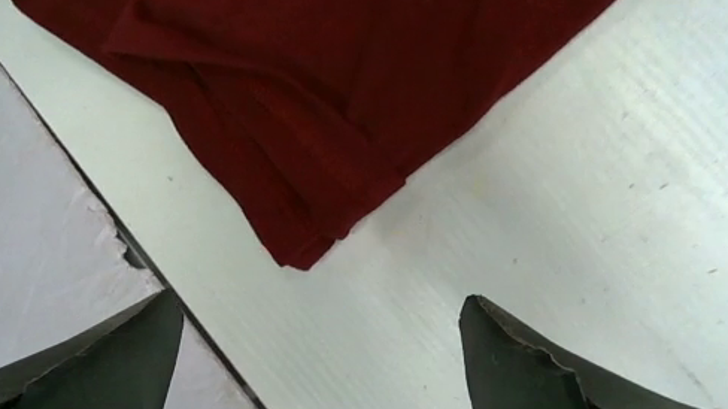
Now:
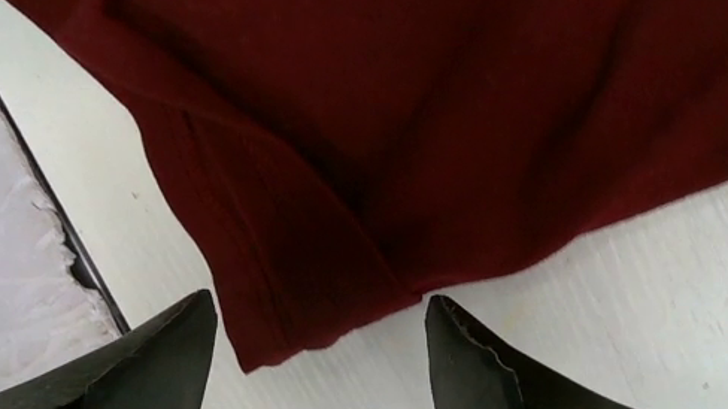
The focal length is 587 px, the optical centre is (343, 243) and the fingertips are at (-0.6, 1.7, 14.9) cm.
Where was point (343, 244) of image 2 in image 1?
[336, 141]
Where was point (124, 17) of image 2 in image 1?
[150, 22]
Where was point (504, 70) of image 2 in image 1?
out of view
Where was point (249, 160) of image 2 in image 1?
[254, 98]
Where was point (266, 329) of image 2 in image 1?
[293, 230]
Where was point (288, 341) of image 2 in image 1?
[315, 235]
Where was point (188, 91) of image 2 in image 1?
[203, 55]
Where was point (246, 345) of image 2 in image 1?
[281, 249]
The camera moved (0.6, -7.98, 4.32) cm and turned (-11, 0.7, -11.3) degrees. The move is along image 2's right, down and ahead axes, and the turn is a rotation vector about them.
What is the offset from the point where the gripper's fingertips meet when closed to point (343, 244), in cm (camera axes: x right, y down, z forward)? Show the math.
In image 1: (336, 141)
Lens distortion: small
Without the rotation = (336, 141) rotated by (11, -0.7, 11.3) degrees = (361, 20)
Disparity in y = 20 − 244 = -224 px
Pixels from centre = 20 − 243 = -223 px
Depth = (focal length × move down − pixels from centre × move ahead) / disparity = (587 × (-7.98) − (-223) × 4.32) / (-224) = (-4684.26 − (-963.36)) / (-224) = -3720.9 / (-224) = 16.6 cm
Right of the camera = (x − centre x) × depth / focal length = (343 − 343) × 16.6 / 587 = 0.0 cm
Down from the camera = (y − centre y) × depth / focal length = (244 − 243) × 16.6 / 587 = 0.0 cm
Offset = (right, down, depth) − fingertips = (0.0, 0.0, 16.6) − (-0.6, 1.7, 14.9) = (0.6, -1.7, 1.7) cm
Between the fingers? no
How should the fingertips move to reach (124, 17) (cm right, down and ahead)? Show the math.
In image 1: (150, 22)
Lens distortion: small
Without the rotation = (150, 22) rotated by (11, -0.7, 11.3) degrees = (185, -159)
Disparity in y = -159 − 17 = -176 px
Pixels from centre = -159 − 243 = -402 px
Depth = (focal length × move down − pixels from centre × move ahead) / disparity = (587 × (-7.98) − (-402) × 4.32) / (-176) = (-4684.26 − (-1736.64)) / (-176) = -2947.62 / (-176) = 16.7 cm
Right of the camera = (x − centre x) × depth / focal length = (124 − 343) × 16.7 / 587 = -6.2 cm
Down from the camera = (y − centre y) × depth / focal length = (17 − 243) × 16.7 / 587 = -6.4 cm
Offset = (right, down, depth) − fingertips = (-6.2, -6.4, 16.7) − (-0.6, 1.7, 14.9) = (-5.6, -8.1, 1.8) cm
Between the fingers? no
